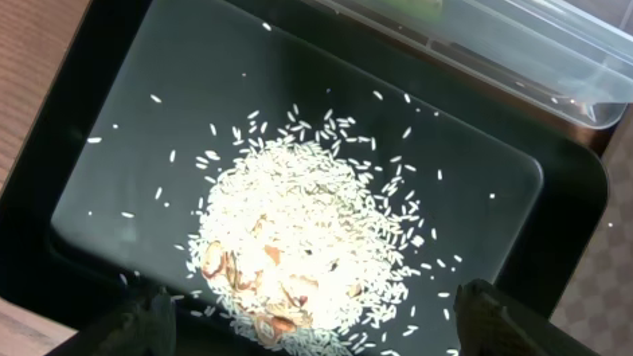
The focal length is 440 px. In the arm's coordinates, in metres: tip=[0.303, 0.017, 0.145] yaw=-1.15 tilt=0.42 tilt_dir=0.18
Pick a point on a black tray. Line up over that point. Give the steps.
Black tray: at (500, 156)
Going straight down, the gripper lands at: (280, 200)
Error right in the image ≈ 0.129 m
Error up in the image ≈ 0.026 m
Image right, in the arm's axes = (cos(yaw), sin(yaw)) = (cos(-1.15), sin(-1.15)) = (0.408, -0.913)
Image up, in the arm's axes = (-sin(yaw), cos(yaw)) = (0.913, 0.408)
Move = error right × image right + error up × image up = 0.129 × (0.408, -0.913) + 0.026 × (0.913, 0.408) = (0.076, -0.107) m
Target = tip + move = (0.303, 0.017) + (0.076, -0.107) = (0.379, -0.090) m
Length of the move = √(0.076² + (-0.107)²) = 0.131 m
Already lined up (within 0.02 m)? 0.131 ≥ 0.02, so no
